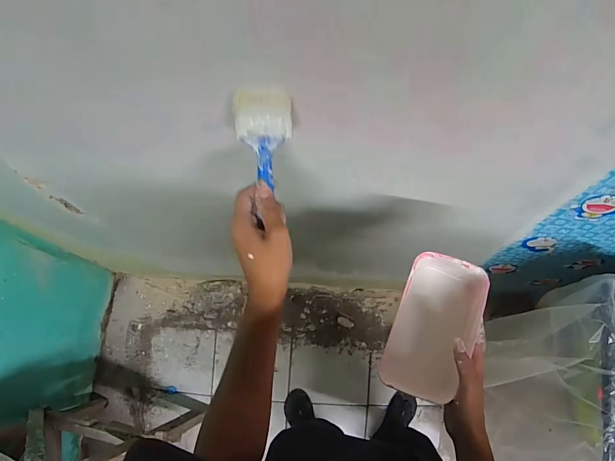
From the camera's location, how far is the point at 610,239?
72.7cm

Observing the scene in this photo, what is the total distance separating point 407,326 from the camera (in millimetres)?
518

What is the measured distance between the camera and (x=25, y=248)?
3.393 feet

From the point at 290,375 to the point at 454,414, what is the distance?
3.563 ft

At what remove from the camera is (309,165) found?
606 millimetres

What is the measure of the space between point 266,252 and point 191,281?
4.061 ft

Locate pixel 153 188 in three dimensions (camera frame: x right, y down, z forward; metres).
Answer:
(-0.286, -0.083, 0.708)

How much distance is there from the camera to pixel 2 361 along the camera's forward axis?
93.6 centimetres

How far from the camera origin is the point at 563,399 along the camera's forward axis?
62.2 cm

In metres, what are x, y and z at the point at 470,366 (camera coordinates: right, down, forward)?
(0.205, 0.161, 0.445)

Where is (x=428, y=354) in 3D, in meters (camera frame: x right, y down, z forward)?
(0.168, 0.165, 0.510)

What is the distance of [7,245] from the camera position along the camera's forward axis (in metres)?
0.943

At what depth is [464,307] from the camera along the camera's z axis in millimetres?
550

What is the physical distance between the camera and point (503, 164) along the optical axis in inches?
21.26
